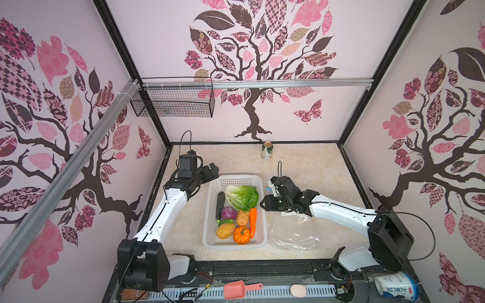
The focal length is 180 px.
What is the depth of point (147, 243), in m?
0.419
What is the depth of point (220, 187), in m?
0.977
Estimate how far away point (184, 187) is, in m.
0.577
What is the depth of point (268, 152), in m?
1.081
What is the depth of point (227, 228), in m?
0.816
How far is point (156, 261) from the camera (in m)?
0.403
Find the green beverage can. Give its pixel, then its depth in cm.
(267, 150), 106.8 cm
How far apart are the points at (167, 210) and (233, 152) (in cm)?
73.9
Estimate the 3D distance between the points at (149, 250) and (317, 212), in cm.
47.5
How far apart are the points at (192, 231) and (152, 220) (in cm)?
45.8
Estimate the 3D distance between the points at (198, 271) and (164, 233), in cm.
39.8
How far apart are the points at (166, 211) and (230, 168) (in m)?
0.641
